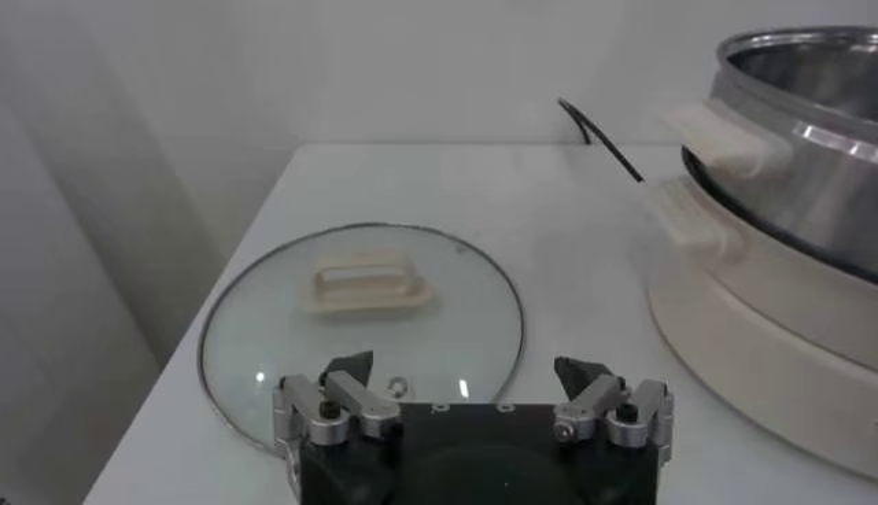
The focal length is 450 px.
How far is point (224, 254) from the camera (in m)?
0.803
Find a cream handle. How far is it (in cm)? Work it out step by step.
Location: (368, 287)
Edge pixels: (311, 286), (424, 278)
Span in the image = sqrt((424 - 311)**2 + (286 - 278)**2) = 113 px
Real span ~ 9.5 cm
Distance from the camera = focal length * real span / span in the image = 450 * 9.5 / 113 = 37.8 cm
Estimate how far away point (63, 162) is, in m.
0.688
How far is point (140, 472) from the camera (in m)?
0.305
